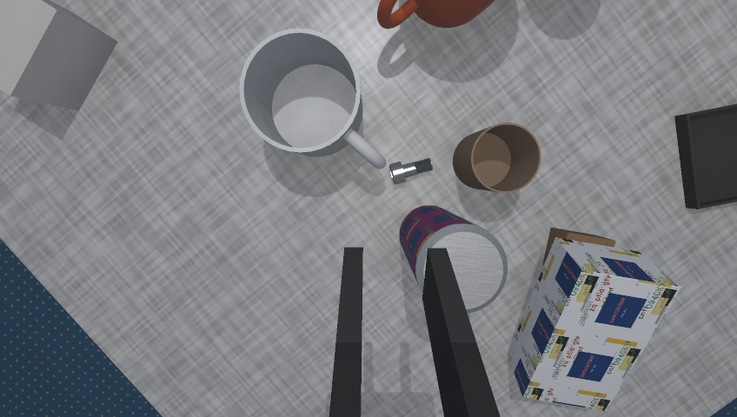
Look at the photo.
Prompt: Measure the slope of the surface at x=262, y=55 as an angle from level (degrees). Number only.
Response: 90

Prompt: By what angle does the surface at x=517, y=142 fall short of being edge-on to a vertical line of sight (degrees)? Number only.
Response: 0

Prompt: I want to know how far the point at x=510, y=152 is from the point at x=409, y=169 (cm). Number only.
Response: 9

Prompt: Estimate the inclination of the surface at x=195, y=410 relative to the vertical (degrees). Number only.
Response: 90

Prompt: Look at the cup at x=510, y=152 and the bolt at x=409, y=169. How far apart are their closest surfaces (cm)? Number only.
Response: 2

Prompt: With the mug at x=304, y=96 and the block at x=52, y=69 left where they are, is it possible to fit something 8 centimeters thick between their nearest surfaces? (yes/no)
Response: yes

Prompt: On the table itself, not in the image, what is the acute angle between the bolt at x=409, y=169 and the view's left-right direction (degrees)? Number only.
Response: 15

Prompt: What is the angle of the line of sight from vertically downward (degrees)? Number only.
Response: 5

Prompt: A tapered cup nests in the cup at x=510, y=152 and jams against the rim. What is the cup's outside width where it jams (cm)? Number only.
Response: 5

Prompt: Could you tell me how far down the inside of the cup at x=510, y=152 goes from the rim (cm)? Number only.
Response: 6

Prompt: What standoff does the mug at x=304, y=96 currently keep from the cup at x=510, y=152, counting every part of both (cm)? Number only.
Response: 6

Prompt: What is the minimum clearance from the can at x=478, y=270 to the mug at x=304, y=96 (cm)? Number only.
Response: 5

